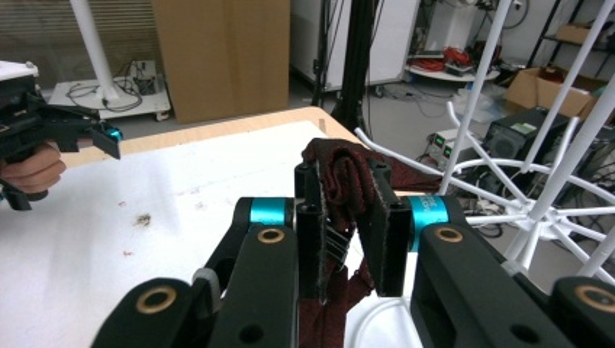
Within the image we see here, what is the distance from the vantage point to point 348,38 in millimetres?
1378

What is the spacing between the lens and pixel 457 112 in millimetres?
2357

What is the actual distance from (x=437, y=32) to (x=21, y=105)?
126.51 inches

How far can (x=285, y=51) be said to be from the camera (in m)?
2.016

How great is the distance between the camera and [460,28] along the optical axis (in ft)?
9.184

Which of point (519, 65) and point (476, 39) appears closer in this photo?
point (519, 65)

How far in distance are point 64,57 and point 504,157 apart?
2.723m

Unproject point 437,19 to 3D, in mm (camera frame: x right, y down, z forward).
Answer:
(1180, -1400, 2851)

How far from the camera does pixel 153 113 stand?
2.109 metres

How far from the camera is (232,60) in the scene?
193.9 cm

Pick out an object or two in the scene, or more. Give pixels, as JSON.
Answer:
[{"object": "cloth", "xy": [341, 174]}]

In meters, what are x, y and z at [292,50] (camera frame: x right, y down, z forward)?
(-0.123, -0.992, 2.533)

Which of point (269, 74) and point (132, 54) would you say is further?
point (132, 54)

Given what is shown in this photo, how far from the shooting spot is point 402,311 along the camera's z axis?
0.328 m

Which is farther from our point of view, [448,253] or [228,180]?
[228,180]

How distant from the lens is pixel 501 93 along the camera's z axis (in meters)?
2.691

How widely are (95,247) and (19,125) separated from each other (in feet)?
0.508

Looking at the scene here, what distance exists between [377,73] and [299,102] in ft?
2.199
